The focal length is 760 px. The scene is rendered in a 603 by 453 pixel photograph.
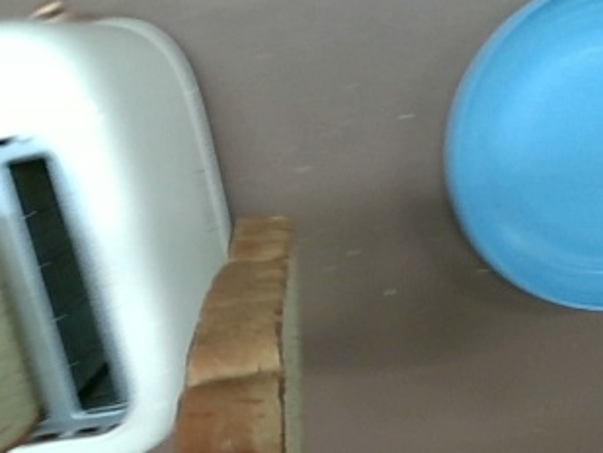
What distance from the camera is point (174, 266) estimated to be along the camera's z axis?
1.244 feet

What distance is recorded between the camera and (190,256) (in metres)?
0.407

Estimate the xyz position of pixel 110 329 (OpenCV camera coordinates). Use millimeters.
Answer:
(-91, 49, 357)

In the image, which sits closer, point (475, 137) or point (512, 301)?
point (475, 137)

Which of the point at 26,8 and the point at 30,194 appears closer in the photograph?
the point at 30,194

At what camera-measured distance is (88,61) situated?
345 mm

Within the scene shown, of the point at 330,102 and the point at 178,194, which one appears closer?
the point at 178,194

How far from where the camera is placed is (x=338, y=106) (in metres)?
0.483

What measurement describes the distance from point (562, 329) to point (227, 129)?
25.6 cm

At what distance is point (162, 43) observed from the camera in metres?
0.465

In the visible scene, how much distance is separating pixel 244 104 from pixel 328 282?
0.129 m

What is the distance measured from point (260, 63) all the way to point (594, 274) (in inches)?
9.77

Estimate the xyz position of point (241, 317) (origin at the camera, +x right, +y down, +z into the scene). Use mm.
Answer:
(-12, 18, 147)

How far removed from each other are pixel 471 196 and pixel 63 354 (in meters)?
0.258

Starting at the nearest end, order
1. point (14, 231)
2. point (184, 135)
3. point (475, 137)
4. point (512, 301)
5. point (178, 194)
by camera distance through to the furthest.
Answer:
1. point (14, 231)
2. point (178, 194)
3. point (184, 135)
4. point (475, 137)
5. point (512, 301)

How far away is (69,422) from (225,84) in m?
0.231

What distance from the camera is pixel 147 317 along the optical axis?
1.173 feet

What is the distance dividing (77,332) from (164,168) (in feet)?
0.314

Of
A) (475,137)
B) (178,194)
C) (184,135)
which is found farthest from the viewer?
(475,137)

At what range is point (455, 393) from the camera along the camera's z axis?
0.517 metres

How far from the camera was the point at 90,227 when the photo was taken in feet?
1.138

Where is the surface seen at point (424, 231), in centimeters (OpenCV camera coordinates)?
(8.0, 0.4, 49.5)

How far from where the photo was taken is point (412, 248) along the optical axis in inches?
19.61
